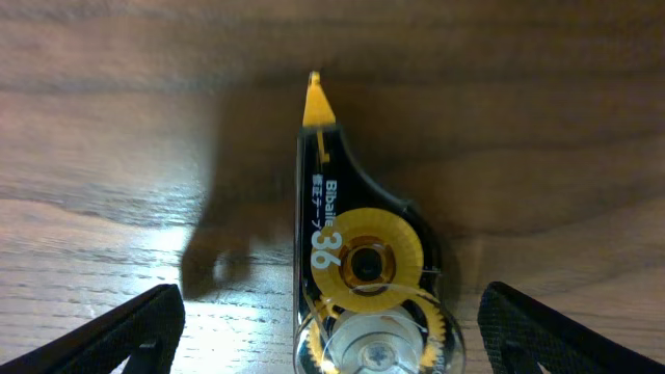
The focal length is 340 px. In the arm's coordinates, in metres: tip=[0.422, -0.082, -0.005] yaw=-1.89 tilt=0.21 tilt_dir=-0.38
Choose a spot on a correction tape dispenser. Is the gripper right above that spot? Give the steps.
Correction tape dispenser: at (357, 244)
Where the gripper would land: (328, 309)
Offset right in the image ≈ 0.007 m
Offset up in the image ≈ 0.023 m
Image right, in the arm's axes = (cos(yaw), sin(yaw)) = (cos(-1.89), sin(-1.89)) = (-0.314, -0.949)
Image up, in the arm's axes = (-sin(yaw), cos(yaw)) = (0.949, -0.314)
Move = offset right × image right + offset up × image up = 0.007 × (-0.314, -0.949) + 0.023 × (0.949, -0.314) = (0.020, -0.014) m
Target = tip + move = (0.422, -0.082) + (0.020, -0.014) = (0.442, -0.096) m
Length of the move = √(0.020² + (-0.014)²) = 0.024 m
Lined up (within 0.02 m)? 0.024 ≥ 0.02, so no
